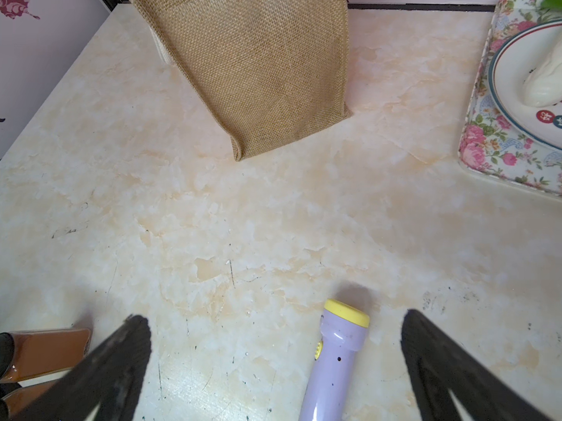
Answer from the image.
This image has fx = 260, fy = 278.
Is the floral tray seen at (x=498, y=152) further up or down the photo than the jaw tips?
Up.

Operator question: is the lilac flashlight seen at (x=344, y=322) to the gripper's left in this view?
No.

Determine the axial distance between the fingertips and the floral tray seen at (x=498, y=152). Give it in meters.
0.240 meters.

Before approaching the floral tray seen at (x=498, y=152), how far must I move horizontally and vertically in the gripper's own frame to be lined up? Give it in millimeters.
Right by 274 millimeters, down by 25 millimeters.

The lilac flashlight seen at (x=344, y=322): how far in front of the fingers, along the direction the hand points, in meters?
0.107 meters.

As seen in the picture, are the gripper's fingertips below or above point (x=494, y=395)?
Above.

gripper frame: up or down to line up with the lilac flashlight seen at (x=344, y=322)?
Down.

